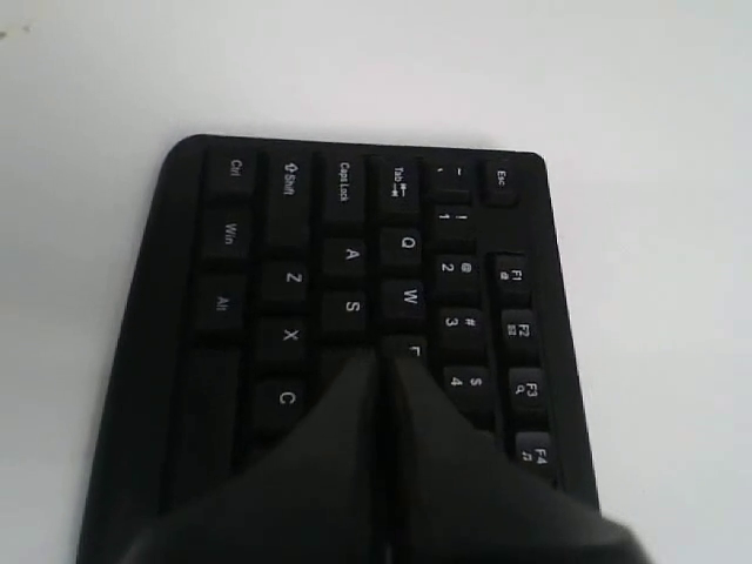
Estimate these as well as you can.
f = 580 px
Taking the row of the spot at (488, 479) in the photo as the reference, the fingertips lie above it.
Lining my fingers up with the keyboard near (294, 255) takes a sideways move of 2.8 cm left.
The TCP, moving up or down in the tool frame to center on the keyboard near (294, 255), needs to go 0.7 cm up.
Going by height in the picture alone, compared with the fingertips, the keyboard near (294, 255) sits higher.
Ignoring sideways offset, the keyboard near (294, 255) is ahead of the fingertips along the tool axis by 8.0 cm.
